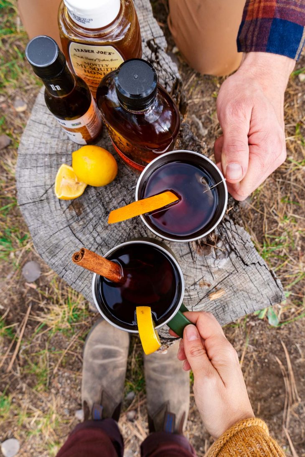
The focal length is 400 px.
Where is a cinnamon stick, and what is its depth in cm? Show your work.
Pixel: (97, 264)
Edges: (74, 252), (122, 277)
Size in the image = sqrt((122 - 74)^2 + (277 - 252)^2) = 54 px
Real size: about 4.7 cm
Depth = focal length * real size / size in the image = 400 * 4.7 / 54 = 34.8 cm
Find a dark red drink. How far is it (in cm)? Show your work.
Pixel: (141, 285)
Edges: (111, 321), (165, 253)
Size in the image = sqrt((165 - 111)^2 + (321 - 253)^2) = 87 px
Real size: about 9.0 cm
Depth = focal length * real size / size in the image = 400 * 9.0 / 87 = 41.4 cm
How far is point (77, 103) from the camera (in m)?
0.41
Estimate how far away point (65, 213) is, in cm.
48.0
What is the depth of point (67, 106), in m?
0.40
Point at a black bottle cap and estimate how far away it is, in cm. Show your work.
Pixel: (135, 84)
Edges: (135, 58), (136, 110)
Size in the image = sqrt((136 - 135)^2 + (110 - 58)^2) = 52 px
Real size: about 4.4 cm
Depth = focal length * real size / size in the image = 400 * 4.4 / 52 = 33.8 cm
